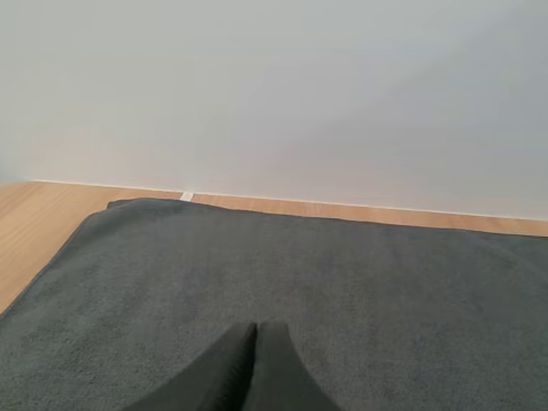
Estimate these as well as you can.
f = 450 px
Input: checking depth order, point (174, 181) or point (85, 226) nearer the camera?
[1] point (85, 226)
[2] point (174, 181)
Output: 1
Input: How far from the camera would you say point (471, 183) is?
[1] 100cm
[2] 46cm
Output: 2
Input: Can you tell if point (308, 265) is closer to the camera than point (107, 59)?
[1] No
[2] Yes
Output: 2
